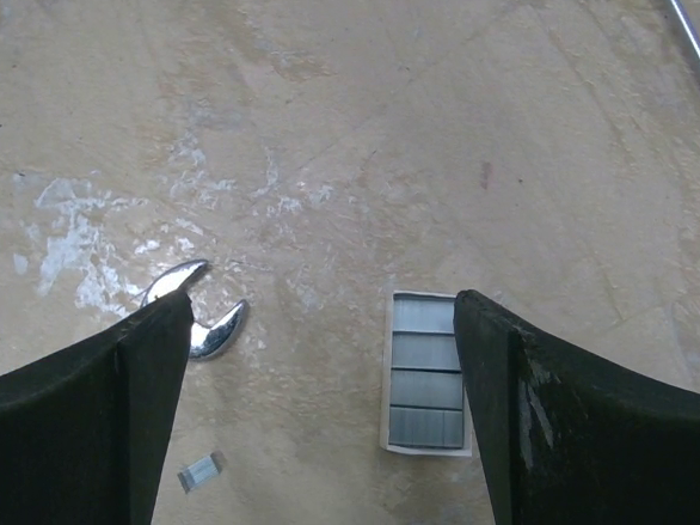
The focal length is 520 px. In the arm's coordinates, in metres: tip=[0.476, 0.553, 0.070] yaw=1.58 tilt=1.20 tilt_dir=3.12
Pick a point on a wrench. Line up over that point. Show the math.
Wrench: pixel (212, 336)
Going straight down, the gripper lands at: (313, 325)
Offset right in the picture ≈ -0.037 m
Offset up in the picture ≈ -0.005 m
Picture right, in the arm's axes = (cos(yaw), sin(yaw)) = (cos(1.58), sin(1.58)) = (-0.009, 1.000)
Picture up, in the arm's axes = (-sin(yaw), cos(yaw)) = (-1.000, -0.009)
Move = offset right × picture right + offset up × picture up = -0.037 × (-0.009, 1.000) + (-0.005) × (-1.000, -0.009) = (0.005, -0.037) m
Goal = tip + move = (0.476, 0.553) + (0.005, -0.037) = (0.481, 0.516) m
Distance to move = √(0.005² + (-0.037)²) = 0.037 m
Lined up already (within 0.02 m)? 0.037 ≥ 0.02, so no
